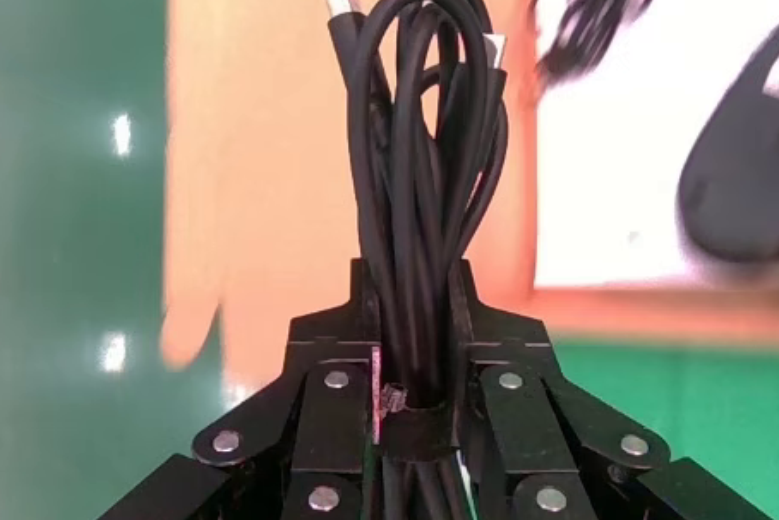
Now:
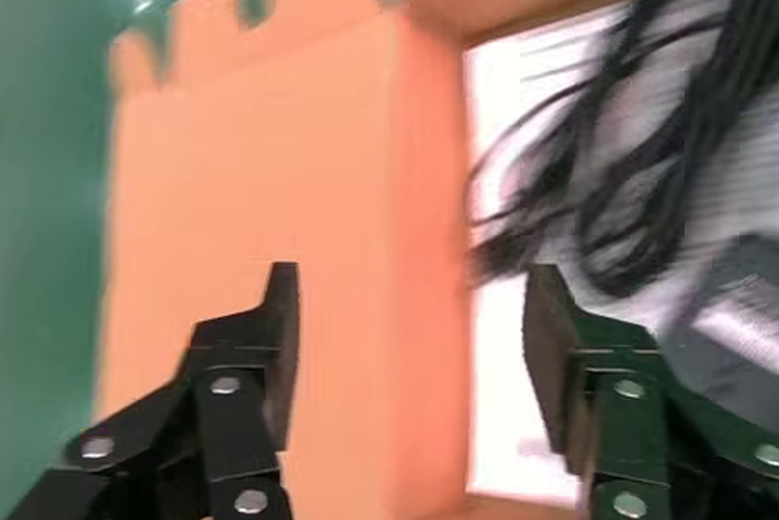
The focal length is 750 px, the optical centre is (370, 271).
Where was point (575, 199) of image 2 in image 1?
out of view
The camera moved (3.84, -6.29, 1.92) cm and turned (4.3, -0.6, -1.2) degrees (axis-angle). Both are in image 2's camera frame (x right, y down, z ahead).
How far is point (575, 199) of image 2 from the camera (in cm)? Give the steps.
Same point in image 1: out of view, so can't triangulate
Estimated depth ≈ 30.6 cm
